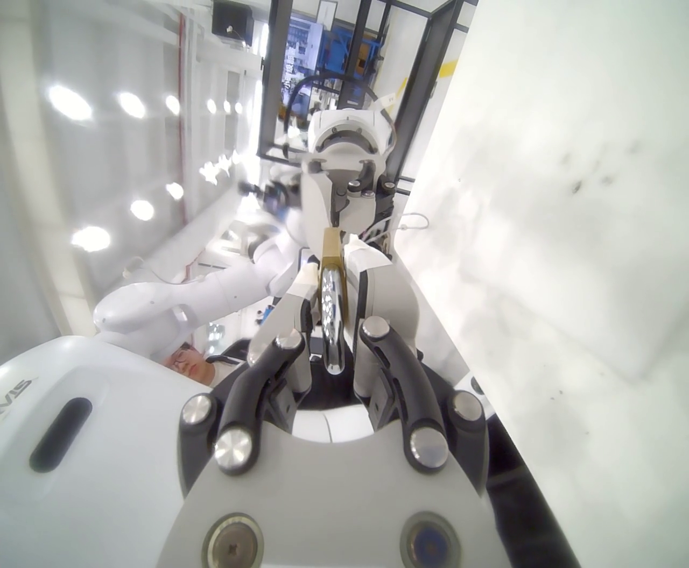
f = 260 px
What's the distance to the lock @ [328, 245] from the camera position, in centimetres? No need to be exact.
roughly 12 cm
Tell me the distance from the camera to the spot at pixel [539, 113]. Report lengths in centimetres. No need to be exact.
roughly 25 cm
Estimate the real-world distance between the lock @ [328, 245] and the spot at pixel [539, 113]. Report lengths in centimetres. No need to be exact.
roughly 29 cm
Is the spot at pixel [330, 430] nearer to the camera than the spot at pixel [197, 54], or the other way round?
the spot at pixel [330, 430]
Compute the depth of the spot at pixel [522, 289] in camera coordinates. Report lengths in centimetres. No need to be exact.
roughly 25 cm
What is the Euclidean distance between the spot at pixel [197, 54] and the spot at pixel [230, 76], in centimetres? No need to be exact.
roughly 62 cm
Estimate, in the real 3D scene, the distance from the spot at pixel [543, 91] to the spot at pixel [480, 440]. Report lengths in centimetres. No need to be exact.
roughly 35 cm
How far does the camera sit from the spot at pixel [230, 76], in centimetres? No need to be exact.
roughly 443 cm
